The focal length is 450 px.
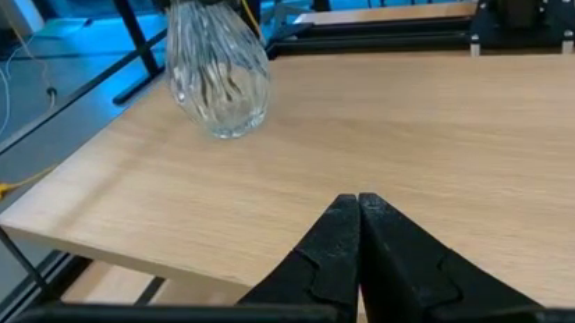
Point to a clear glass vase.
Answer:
(215,71)

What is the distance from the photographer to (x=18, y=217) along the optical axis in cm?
27.2

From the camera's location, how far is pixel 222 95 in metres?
0.26

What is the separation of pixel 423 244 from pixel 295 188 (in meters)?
0.15

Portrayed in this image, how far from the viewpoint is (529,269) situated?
6.33 inches

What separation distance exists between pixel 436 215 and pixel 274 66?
202 millimetres

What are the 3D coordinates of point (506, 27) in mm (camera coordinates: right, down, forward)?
(291, -179, 579)

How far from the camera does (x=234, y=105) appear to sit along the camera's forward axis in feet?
0.88

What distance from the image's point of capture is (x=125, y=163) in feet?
0.95

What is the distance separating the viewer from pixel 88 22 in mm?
4509

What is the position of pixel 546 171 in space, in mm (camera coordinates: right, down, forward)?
(115, 5, 195)

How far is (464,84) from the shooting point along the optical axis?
26.8 cm

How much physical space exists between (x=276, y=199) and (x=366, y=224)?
14.2cm

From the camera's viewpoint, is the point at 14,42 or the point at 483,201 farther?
the point at 14,42

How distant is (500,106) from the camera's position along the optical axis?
0.791 feet

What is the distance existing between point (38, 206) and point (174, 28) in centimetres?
13.6

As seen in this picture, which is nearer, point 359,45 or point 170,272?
point 170,272

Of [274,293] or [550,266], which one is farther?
[550,266]
